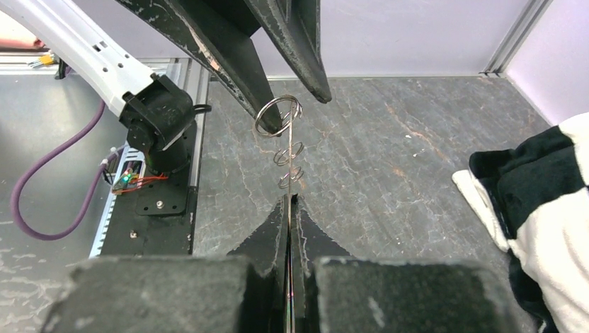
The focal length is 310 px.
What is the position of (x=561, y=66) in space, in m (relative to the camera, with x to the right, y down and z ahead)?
(0.558, -0.210, 0.638)

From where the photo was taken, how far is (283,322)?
0.064 metres

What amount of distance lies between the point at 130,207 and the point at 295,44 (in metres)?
0.407

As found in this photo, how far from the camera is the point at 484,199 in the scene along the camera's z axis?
47.4cm

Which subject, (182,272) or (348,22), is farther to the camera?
(348,22)

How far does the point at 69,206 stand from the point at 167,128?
203 mm

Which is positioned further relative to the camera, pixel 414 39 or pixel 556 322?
pixel 414 39

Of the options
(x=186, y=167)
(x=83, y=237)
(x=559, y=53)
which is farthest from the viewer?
(x=559, y=53)

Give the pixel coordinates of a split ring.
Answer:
(278, 116)

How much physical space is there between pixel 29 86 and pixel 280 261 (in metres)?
0.754

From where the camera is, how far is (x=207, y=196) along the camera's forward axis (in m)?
0.468

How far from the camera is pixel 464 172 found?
51.0cm

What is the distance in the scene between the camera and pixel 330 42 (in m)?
0.703

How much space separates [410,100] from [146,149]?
0.520 metres

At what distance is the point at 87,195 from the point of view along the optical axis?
0.438 m

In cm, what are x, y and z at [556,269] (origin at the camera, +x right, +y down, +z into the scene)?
(29.5, 11.7, 34.3)

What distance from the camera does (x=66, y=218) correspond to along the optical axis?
0.426 metres

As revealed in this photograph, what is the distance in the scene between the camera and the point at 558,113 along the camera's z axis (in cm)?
64.5
